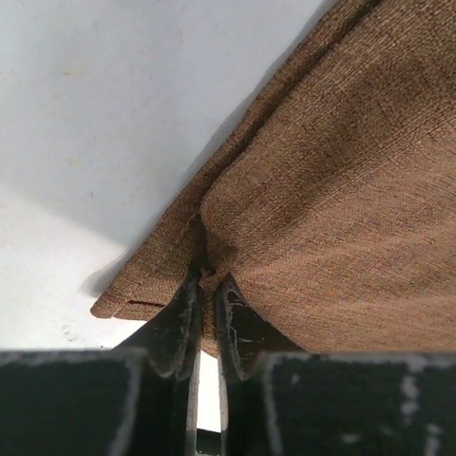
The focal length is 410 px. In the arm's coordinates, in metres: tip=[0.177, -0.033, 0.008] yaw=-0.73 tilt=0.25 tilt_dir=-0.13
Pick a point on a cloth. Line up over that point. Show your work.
Cloth: at (399, 199)
Going straight down, the gripper lands at: (211, 278)
Gap right in the image: about 0.062 m
Gap up in the image: about 0.030 m
Image right, in the arm's axes = (cos(yaw), sin(yaw)) = (cos(-0.73), sin(-0.73)) = (0.745, -0.667)
Image up, in the arm's axes = (-sin(yaw), cos(yaw)) = (0.667, 0.745)
Move = gap right * image right + gap up * image up = 0.062 * (0.745, -0.667) + 0.030 * (0.667, 0.745) = (0.066, -0.019) m
Target = tip + move = (0.177, -0.033) + (0.066, -0.019) = (0.243, -0.052) m
Distance to move = sqrt(0.066^2 + (-0.019)^2) = 0.069 m
Lined up to begin with (within 0.02 m)? 0.069 >= 0.02, so no
